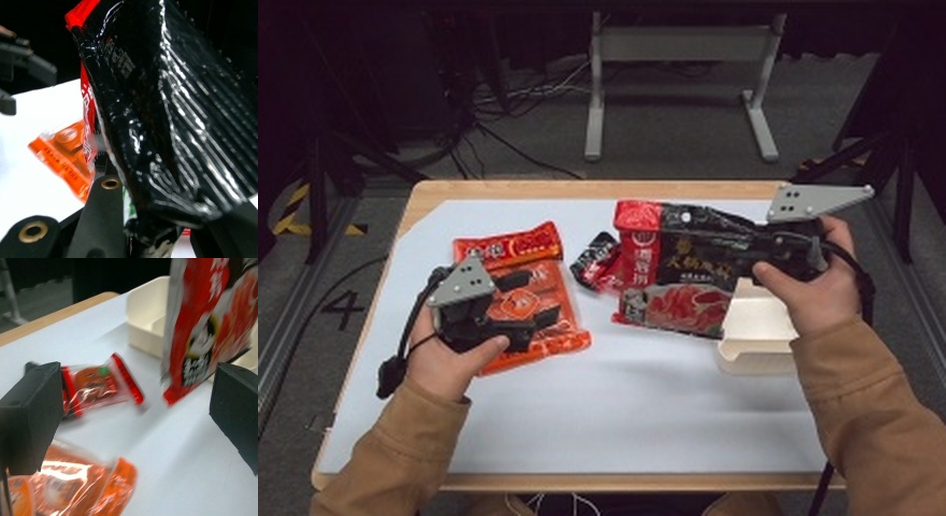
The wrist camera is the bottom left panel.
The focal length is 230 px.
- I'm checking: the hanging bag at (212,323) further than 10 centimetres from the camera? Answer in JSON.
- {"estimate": true}
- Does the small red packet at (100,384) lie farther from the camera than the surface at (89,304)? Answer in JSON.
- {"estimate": false}
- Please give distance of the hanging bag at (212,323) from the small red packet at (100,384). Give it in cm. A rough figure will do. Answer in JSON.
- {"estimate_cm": 17}
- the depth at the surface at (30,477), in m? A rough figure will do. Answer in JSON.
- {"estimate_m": 0.22}
